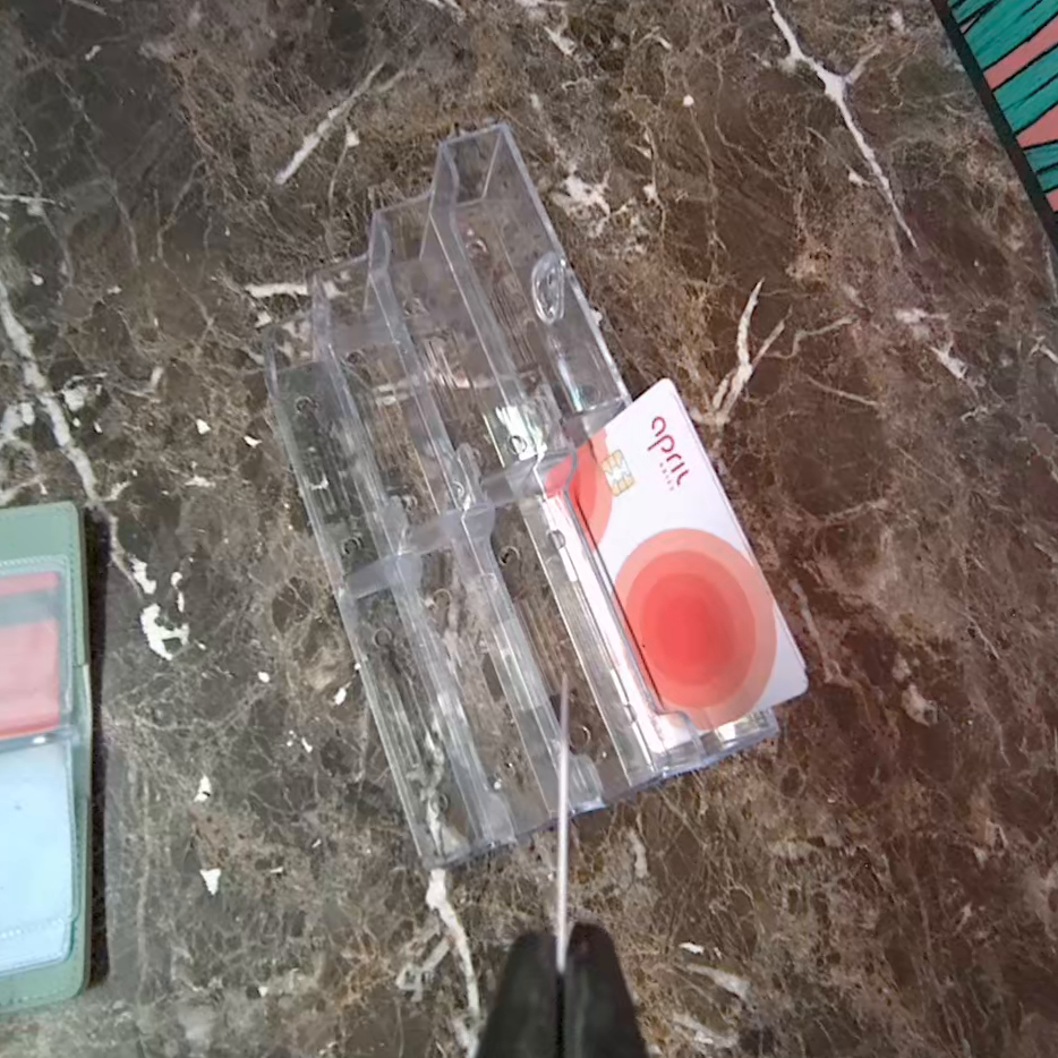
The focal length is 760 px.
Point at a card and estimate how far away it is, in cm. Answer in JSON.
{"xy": [708, 629], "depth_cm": 21.3}
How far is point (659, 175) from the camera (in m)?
0.380
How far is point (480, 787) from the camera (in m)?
0.282
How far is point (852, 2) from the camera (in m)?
0.433
